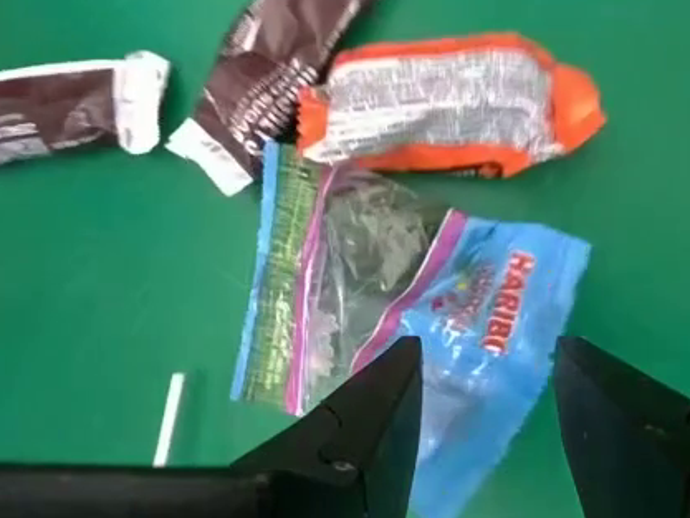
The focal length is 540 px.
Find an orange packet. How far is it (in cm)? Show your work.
Location: (457, 105)
Opposite edges: (300, 105), (599, 105)
Size in pixels = 599 - 300 = 299 px
Physical size ≈ 7.4 cm
Depth = focal length × physical size / size in pixels = 540 × 7.4 / 299 = 13.4 cm
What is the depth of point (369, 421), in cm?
6.9
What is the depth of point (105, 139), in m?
0.159
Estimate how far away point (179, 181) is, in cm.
16.3
